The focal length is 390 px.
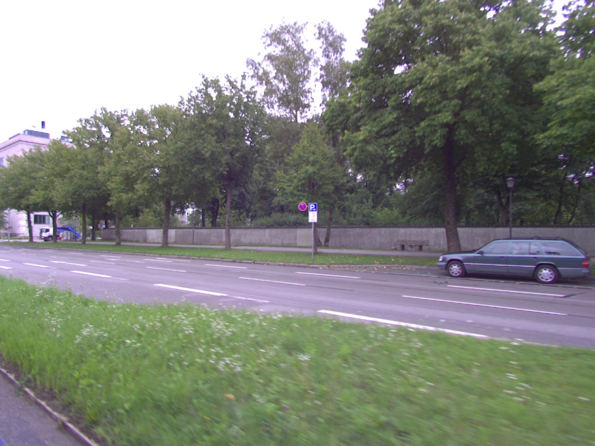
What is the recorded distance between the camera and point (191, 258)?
24631 mm

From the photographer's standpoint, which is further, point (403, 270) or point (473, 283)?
point (403, 270)

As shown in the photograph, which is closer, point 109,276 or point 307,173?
point 109,276

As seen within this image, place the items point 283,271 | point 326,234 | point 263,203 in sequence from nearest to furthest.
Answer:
point 283,271, point 326,234, point 263,203

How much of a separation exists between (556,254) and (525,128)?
185 inches

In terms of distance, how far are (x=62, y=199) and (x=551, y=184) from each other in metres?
38.6

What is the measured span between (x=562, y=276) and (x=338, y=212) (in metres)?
24.7

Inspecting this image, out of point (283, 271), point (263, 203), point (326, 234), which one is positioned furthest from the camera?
point (263, 203)

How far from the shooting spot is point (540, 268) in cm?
1306

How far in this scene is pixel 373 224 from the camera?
108ft

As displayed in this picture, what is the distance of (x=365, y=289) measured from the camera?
1070cm

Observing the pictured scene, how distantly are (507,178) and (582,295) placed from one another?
1860 centimetres

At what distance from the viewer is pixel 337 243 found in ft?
114

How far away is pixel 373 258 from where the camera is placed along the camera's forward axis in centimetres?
2065

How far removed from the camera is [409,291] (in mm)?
10480

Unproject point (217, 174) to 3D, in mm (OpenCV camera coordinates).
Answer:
(-5336, -3120, 25353)

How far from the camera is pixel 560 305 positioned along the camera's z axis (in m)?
8.51

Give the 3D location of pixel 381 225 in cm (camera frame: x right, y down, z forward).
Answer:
(698, 19, 3289)

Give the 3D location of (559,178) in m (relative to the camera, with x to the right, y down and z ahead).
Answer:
(16.55, -2.76, 25.44)

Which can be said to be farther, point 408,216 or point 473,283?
point 408,216

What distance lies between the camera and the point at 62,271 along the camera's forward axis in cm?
1509

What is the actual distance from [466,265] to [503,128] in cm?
518

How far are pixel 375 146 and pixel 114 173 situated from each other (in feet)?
78.5
